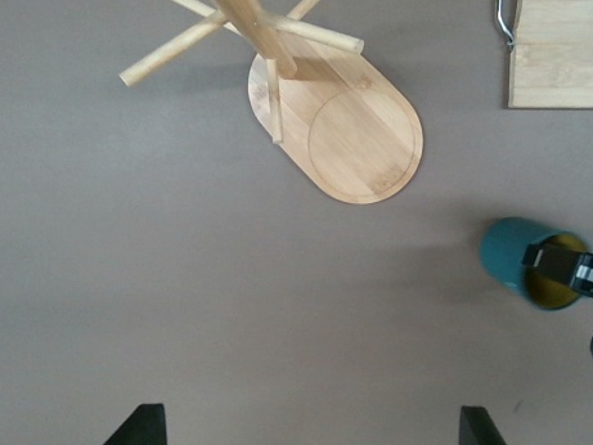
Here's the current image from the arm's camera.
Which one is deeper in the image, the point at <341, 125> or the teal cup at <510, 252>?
the point at <341, 125>
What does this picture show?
A wooden stand with pegs, a teal mug with a yellowish inside, and part of a wooden board with a metal handle are on a plain grey surface.
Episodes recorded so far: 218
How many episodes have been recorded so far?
218 episodes
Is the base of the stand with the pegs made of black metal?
No, it's light wood.
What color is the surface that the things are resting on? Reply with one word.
Grey
